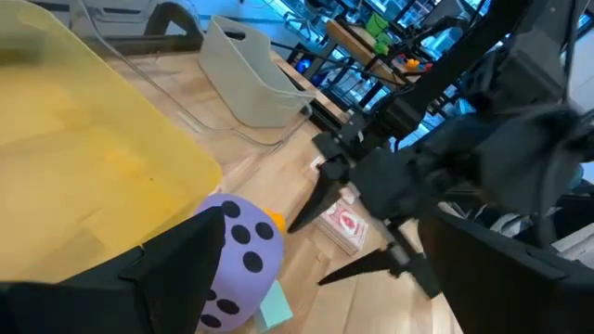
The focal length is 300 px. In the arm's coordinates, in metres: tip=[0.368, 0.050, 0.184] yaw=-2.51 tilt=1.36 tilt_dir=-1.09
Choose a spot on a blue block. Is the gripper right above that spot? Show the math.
Blue block: at (275, 314)
Where the gripper would land: below the image
Offset right in the image ≈ 0.078 m
Offset up in the image ≈ 0.069 m
Image right, in the arm's axes = (cos(yaw), sin(yaw)) = (cos(-2.51), sin(-2.51)) = (-0.807, -0.590)
Image up, in the arm's axes = (-sin(yaw), cos(yaw)) = (0.590, -0.807)
Move = offset right · image right + offset up · image up = 0.078 · (-0.807, -0.590) + 0.069 · (0.590, -0.807) = (-0.022, -0.102) m
New position = tip + move = (0.368, 0.050) + (-0.022, -0.102) = (0.346, -0.052) m
Length of the move = √((-0.022)² + (-0.102)²) = 0.104 m
Lined up (within 0.02 m)? 0.104 ≥ 0.02, so no
